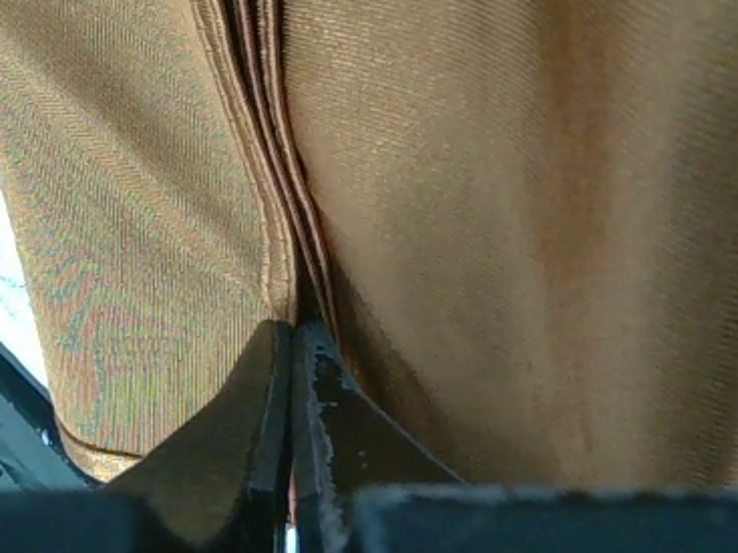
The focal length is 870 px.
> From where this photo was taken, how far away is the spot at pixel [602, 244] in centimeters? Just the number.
9.8
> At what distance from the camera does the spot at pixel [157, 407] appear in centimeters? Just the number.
17.0
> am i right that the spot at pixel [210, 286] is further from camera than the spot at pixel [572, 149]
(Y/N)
Y
